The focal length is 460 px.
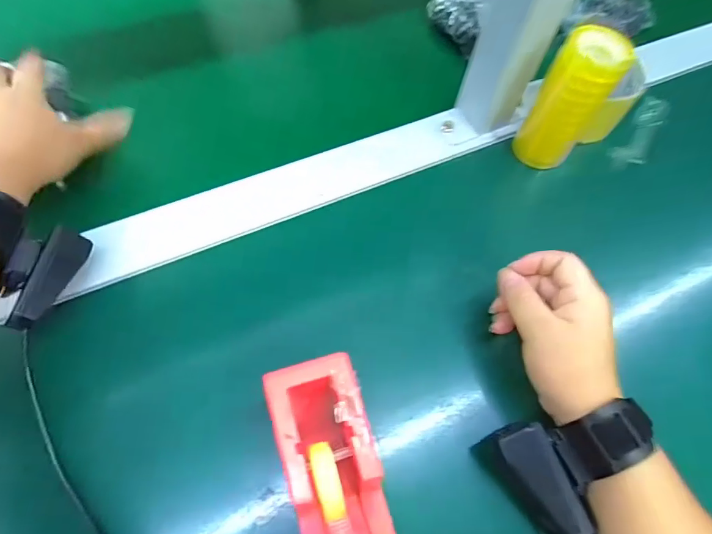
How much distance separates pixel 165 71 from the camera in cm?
56.3

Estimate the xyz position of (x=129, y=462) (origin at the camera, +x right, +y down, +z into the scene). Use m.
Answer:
(-0.165, 0.143, 0.336)

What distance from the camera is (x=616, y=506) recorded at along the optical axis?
0.870ft

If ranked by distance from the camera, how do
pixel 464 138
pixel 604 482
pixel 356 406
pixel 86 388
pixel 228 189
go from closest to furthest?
pixel 356 406 → pixel 604 482 → pixel 86 388 → pixel 228 189 → pixel 464 138

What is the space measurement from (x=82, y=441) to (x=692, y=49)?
0.71 metres

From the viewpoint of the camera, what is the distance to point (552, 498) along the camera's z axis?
0.27m

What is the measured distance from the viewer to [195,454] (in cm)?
35.4

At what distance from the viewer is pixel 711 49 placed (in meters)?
0.52

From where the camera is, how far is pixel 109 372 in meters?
0.34

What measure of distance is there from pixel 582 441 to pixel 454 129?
0.956 feet

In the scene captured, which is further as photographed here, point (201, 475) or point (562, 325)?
point (201, 475)

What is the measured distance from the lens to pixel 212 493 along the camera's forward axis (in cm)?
34.8

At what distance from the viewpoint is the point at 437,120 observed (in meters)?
0.44

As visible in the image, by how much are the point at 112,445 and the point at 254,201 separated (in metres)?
0.21

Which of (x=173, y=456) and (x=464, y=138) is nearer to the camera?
(x=173, y=456)

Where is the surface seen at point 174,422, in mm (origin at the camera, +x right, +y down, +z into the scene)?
(-140, 120, 356)

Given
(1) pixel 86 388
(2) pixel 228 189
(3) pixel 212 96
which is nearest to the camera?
(1) pixel 86 388

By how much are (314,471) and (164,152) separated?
1.544 feet

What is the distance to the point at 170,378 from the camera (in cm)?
36.2

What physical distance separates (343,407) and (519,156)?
30.3cm

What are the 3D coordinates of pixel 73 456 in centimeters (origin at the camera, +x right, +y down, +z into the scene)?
(-19.5, 13.1, 31.8)

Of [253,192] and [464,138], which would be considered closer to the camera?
[253,192]

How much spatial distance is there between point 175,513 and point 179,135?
0.43 m
